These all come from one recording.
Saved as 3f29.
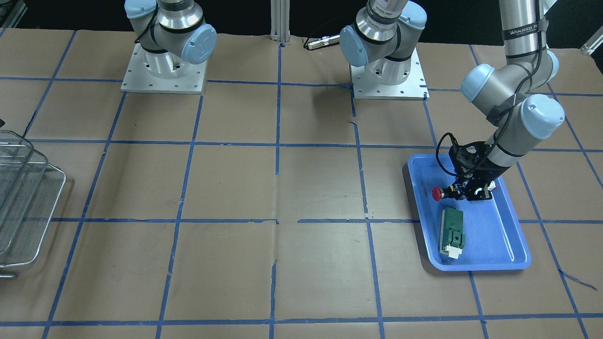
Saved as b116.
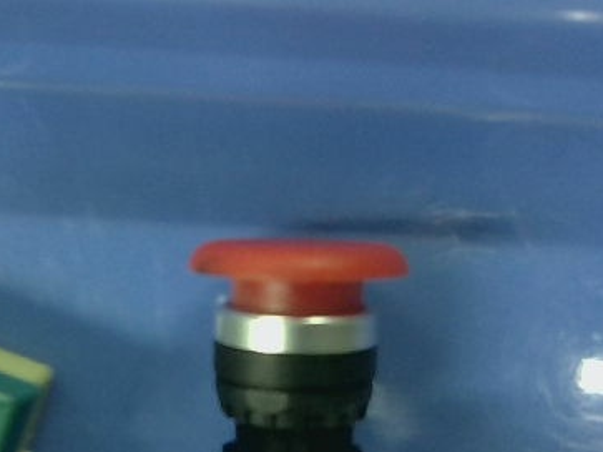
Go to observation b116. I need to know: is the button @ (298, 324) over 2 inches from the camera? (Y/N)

Y

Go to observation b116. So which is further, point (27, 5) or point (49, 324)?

Point (49, 324)

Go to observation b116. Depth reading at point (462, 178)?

6.3 inches

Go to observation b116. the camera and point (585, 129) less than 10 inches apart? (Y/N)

Y

